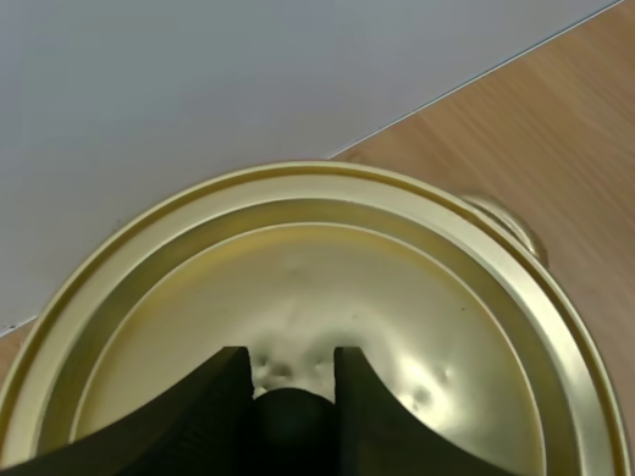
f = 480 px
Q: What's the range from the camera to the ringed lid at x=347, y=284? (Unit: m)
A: About 0.16 m
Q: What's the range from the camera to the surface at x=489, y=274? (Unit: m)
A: About 0.14 m
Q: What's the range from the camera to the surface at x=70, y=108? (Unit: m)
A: About 0.17 m
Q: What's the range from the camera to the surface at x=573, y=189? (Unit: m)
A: About 0.27 m
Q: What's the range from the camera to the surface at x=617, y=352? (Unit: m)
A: About 0.23 m
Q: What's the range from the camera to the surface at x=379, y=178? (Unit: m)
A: About 0.16 m
